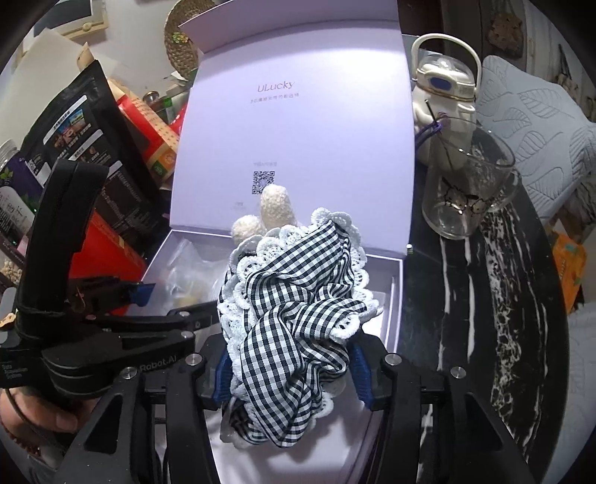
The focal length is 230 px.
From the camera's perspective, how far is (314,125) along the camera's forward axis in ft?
0.503

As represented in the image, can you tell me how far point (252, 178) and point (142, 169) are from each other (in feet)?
0.539

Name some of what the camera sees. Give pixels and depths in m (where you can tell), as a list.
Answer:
- dark marbled tabletop (484, 298): 0.164 m
- handle (478, 62)
- leaf-patterned cushion (533, 130)
- glass mug (466, 194)
- plush bunny (294, 309): 0.091 m

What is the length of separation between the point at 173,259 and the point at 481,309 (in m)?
0.318

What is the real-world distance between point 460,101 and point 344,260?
25.8 cm

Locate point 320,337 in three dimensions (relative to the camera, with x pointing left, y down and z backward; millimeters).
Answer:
(-11, 32, -84)

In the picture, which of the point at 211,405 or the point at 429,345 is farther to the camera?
the point at 429,345

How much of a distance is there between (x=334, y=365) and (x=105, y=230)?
262mm

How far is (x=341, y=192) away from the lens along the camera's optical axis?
154 mm

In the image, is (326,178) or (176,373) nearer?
(176,373)

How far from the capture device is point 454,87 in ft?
0.514

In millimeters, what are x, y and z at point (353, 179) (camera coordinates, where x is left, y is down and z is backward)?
(-42, -51, -150)

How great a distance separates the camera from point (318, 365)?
0.087 meters

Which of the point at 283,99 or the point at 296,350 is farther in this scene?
the point at 283,99

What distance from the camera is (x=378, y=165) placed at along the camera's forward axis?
142 millimetres

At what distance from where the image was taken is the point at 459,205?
0.542 ft

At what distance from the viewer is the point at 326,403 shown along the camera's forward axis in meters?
0.091

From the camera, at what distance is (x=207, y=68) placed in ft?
0.599
